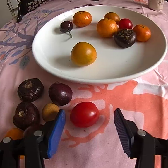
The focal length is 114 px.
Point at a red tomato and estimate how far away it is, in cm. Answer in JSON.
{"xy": [84, 114], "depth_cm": 11.5}
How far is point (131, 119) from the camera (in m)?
0.127
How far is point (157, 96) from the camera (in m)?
0.138
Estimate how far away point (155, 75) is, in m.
0.158
